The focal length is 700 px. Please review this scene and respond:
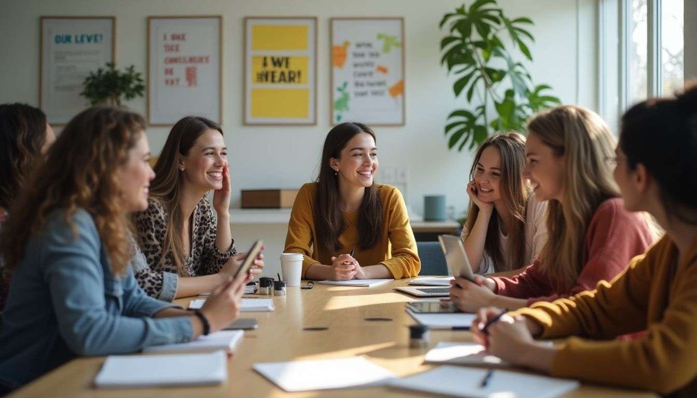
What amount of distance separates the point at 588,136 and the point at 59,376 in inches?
53.3

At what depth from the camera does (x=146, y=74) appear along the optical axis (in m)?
4.93

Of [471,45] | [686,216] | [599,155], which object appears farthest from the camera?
[471,45]

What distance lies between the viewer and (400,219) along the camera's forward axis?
9.81ft

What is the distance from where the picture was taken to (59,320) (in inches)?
51.6

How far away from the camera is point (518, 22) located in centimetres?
459

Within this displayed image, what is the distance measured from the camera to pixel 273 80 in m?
4.92

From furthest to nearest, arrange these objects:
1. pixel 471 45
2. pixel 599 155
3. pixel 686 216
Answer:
pixel 471 45, pixel 599 155, pixel 686 216

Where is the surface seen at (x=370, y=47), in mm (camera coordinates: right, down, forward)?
(155, -1064, 4895)

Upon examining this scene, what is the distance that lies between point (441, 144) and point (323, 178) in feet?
6.49

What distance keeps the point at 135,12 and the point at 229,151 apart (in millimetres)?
1183

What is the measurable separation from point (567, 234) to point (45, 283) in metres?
1.26

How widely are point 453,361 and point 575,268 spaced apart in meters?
0.66

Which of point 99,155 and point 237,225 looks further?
point 237,225

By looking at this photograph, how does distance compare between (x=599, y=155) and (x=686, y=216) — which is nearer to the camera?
(x=686, y=216)

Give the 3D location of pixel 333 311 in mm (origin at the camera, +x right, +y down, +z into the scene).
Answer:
(-40, 307, 1906)

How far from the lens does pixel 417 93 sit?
193 inches

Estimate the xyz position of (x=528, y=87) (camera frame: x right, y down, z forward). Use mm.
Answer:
(1228, -764, 4770)

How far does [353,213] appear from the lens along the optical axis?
3.06 metres

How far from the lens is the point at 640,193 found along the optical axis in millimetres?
1351

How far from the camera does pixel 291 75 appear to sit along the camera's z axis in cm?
491

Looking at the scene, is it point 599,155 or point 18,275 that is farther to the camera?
point 599,155

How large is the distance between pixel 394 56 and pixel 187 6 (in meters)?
1.50
